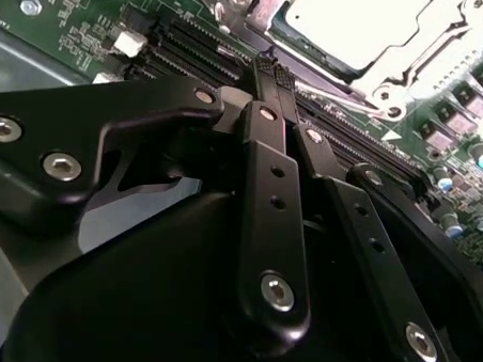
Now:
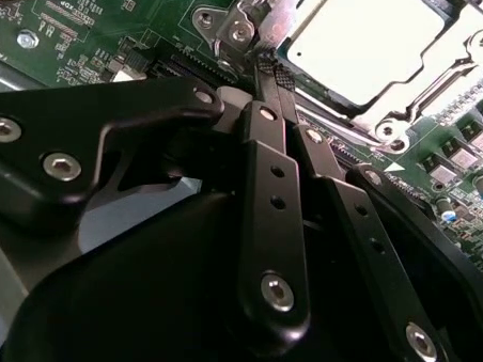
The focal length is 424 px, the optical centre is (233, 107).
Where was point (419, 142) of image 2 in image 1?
[415, 109]
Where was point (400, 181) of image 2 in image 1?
[397, 149]
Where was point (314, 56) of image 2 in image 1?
[312, 19]
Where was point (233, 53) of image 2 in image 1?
[233, 17]
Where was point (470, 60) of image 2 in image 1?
[464, 23]
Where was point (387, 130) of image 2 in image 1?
[384, 96]
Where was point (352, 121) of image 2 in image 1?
[349, 86]
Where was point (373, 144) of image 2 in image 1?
[370, 111]
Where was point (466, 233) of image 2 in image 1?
[462, 203]
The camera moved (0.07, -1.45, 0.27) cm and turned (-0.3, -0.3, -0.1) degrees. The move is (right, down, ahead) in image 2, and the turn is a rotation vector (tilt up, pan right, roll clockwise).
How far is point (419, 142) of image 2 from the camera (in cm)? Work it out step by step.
Same point in image 1: (415, 109)
Lens distortion: small
Without the rotation = (415, 109) rotated by (0.3, 0.3, 0.1) degrees = (418, 107)
Parallax in y = 107 − 142 = -35 px
Pixels from centre = 107 − 107 = 0 px
Depth = (focal length × move down − pixels from centre × move ahead) / parallax = (424 × (-1.45) − 0 × 0.27) / (-35) = (-614.8 − 0) / (-35) = -614.8 / (-35) = 17.6 cm
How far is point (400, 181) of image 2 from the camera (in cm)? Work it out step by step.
Same point in image 1: (397, 149)
Lens distortion: small
Without the rotation = (397, 149) rotated by (0.3, 0.3, 0.1) degrees = (399, 147)
Parallax in y = 147 − 181 = -34 px
Pixels from centre = 147 − 107 = 40 px
Depth = (focal length × move down − pixels from centre × move ahead) / parallax = (424 × (-1.45) − 40 × 0.27) / (-34) = (-614.8 − 10.8) / (-34) = -625.6 / (-34) = 18.4 cm
